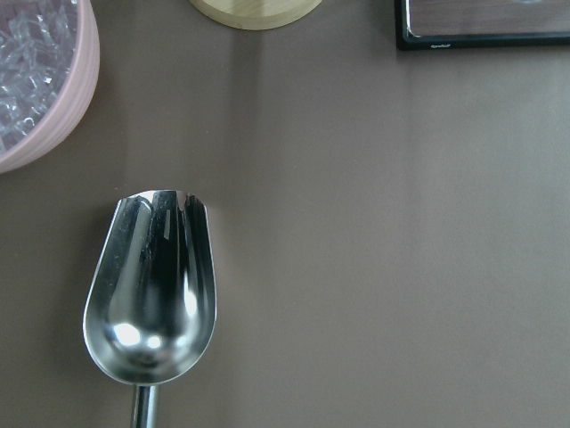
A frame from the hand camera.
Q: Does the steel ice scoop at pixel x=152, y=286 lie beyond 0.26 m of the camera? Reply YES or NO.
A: YES
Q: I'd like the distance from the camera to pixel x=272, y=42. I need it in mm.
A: 352
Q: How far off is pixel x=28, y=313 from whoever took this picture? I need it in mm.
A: 341
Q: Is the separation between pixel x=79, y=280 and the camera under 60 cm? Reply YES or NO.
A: YES
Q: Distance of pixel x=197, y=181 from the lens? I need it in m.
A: 0.347
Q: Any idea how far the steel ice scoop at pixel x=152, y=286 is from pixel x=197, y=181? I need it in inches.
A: 3.6
